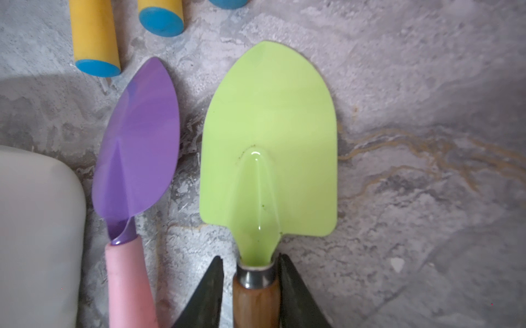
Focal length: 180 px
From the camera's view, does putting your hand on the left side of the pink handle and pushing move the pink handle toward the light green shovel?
Yes
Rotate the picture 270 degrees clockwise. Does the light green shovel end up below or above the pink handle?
Above
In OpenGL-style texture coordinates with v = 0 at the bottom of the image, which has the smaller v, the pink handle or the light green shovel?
The pink handle
